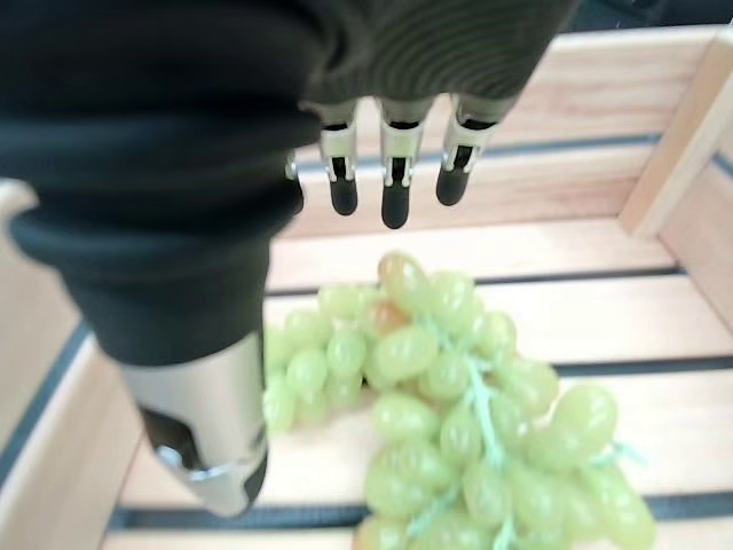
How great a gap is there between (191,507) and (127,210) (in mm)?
193

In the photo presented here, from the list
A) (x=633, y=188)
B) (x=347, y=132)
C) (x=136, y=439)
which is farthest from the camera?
(x=633, y=188)

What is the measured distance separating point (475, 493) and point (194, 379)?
0.13 meters

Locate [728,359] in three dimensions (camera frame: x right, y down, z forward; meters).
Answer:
(0.220, 0.039, 0.207)

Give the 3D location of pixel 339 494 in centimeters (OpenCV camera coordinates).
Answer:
(-0.5, 10.2, 18.2)

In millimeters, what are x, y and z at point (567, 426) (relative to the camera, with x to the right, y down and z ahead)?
(88, 55, 147)

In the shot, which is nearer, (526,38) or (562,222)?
(526,38)

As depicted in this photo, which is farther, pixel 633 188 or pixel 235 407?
pixel 633 188

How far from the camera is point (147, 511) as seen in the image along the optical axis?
188 mm

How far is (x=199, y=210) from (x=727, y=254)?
0.30 metres

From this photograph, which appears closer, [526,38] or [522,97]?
[526,38]

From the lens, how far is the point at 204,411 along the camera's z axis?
66mm

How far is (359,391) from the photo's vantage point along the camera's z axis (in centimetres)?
20.4

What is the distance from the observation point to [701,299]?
0.23m

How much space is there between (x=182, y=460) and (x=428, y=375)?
0.402 ft

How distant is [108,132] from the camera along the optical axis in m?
0.04

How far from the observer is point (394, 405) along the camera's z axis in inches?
6.80

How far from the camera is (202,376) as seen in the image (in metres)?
0.06

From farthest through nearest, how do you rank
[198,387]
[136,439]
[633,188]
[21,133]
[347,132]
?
1. [633,188]
2. [136,439]
3. [347,132]
4. [198,387]
5. [21,133]

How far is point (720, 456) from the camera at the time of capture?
0.18 meters

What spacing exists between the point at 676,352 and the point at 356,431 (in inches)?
7.71

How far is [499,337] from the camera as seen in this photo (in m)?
0.18

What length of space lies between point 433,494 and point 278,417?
8.0 centimetres
